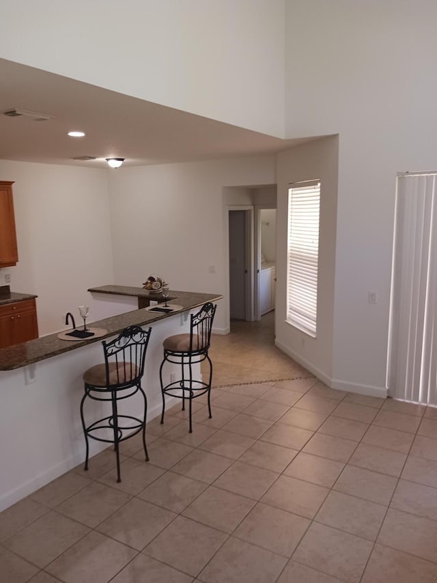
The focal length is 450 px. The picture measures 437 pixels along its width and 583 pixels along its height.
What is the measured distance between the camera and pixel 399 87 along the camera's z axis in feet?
13.9

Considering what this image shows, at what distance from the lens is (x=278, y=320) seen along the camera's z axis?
253 inches

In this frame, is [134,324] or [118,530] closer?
[118,530]

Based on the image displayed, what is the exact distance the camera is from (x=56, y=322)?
279 inches

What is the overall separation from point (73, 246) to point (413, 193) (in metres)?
5.20

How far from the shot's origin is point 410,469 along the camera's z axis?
3492 mm

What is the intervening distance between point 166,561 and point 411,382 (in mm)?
3168

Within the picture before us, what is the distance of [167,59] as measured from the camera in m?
3.23

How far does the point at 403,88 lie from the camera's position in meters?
4.22

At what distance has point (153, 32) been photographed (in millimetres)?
3105

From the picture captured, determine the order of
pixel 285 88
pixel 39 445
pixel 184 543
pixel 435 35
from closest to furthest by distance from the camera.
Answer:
pixel 184 543 < pixel 39 445 < pixel 435 35 < pixel 285 88

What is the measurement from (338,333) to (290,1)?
3.55 m

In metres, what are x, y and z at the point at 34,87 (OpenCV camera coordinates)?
(-1.11, -1.23, 2.69)

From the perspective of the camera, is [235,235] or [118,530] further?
[235,235]

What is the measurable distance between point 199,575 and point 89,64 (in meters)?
3.01

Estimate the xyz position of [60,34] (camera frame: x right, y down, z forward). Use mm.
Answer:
(-880, -1430, 2484)

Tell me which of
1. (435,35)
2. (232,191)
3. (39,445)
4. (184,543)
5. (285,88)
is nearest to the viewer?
(184,543)

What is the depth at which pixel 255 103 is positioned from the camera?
431cm

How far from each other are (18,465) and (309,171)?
416 centimetres

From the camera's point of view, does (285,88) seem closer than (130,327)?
No

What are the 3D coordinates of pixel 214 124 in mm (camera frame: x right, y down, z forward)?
(-33, -1477, 3955)

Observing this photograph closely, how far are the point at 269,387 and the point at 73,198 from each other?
4485 mm

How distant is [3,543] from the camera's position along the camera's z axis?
2.75 metres
